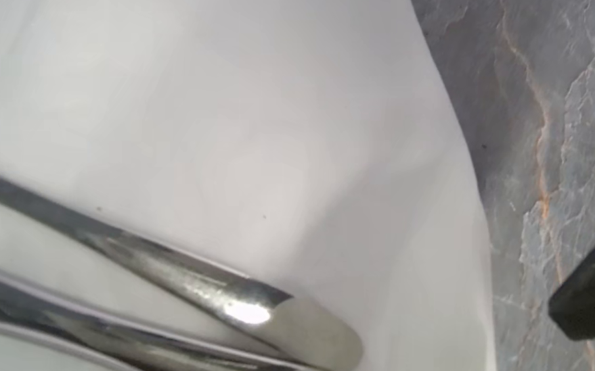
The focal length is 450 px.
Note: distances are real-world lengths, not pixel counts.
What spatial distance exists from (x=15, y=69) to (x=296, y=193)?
0.06 meters

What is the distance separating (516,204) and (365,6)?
8.4 cm

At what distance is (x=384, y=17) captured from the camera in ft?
0.50

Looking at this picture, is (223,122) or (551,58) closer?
(223,122)

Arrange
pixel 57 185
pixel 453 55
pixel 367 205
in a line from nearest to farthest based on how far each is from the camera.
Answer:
pixel 57 185 < pixel 367 205 < pixel 453 55

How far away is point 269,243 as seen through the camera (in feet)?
0.41

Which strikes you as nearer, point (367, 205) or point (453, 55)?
point (367, 205)

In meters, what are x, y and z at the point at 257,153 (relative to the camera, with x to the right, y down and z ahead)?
(-0.009, -0.007, 0.129)

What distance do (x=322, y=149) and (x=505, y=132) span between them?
0.08 m

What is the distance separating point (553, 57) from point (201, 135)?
14.8 centimetres

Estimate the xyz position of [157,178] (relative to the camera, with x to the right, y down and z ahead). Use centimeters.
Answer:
(-3.1, -0.1, 12.0)

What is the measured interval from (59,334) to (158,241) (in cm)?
2.5

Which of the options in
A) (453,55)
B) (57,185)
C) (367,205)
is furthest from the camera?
(453,55)

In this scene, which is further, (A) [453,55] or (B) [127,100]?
(A) [453,55]

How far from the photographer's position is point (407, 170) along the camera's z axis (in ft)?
0.47

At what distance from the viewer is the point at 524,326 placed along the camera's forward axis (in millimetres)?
151

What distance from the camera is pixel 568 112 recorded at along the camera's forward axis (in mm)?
179

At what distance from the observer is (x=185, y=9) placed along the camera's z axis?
0.429 ft

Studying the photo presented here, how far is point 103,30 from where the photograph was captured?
0.405 ft

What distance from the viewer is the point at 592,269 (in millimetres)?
88

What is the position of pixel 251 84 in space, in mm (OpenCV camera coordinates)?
(-10, -25, 132)

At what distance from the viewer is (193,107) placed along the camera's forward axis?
126 millimetres

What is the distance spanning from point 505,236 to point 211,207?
0.335 feet
